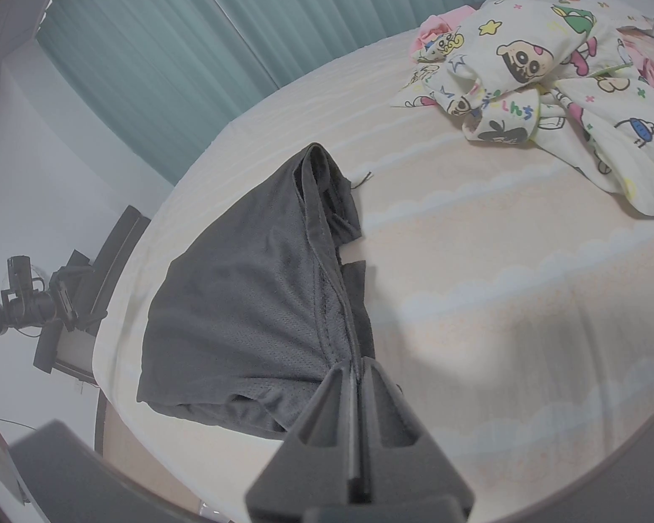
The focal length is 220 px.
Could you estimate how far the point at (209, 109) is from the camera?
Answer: 139.2 cm from the camera.
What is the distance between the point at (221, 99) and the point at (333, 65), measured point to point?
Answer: Best guess: 110.3 cm.
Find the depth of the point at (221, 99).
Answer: Depth: 132.9 cm.
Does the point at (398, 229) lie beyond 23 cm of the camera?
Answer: No.
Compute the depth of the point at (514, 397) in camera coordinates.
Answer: Depth: 7.0 cm.
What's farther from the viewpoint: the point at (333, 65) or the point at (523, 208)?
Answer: Probably the point at (333, 65).
